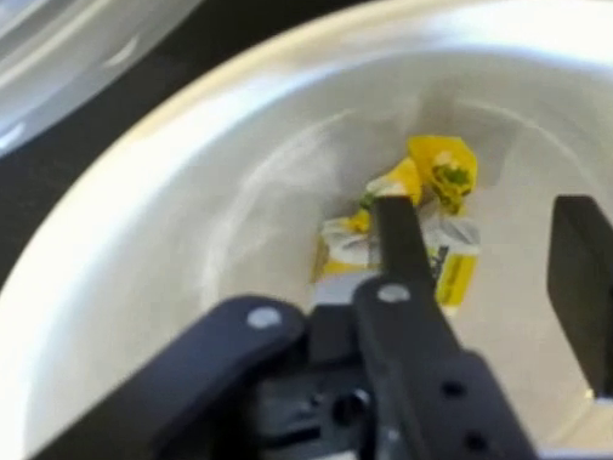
Can you tell if the surface at (86, 155) is more than 15 centimeters away from the camera?
Answer: Yep.
depth of the surface at (441, 345)
(in cm)
Answer: From the lens, the surface at (441, 345) is about 11 centimeters away.
How far away does the surface at (442, 159) sit from the point where this was shot? (in cm)
Answer: From the lens, the surface at (442, 159) is about 19 centimeters away.
